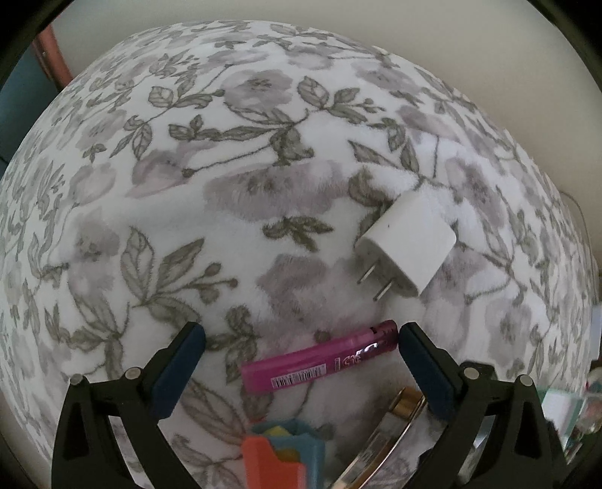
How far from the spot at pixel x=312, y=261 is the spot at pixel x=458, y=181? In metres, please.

0.139

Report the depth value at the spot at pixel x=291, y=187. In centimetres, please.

12.0

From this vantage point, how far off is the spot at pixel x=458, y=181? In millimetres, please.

148

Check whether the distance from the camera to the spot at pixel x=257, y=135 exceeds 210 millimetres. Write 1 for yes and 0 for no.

0

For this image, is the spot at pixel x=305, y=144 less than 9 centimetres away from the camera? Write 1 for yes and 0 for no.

0

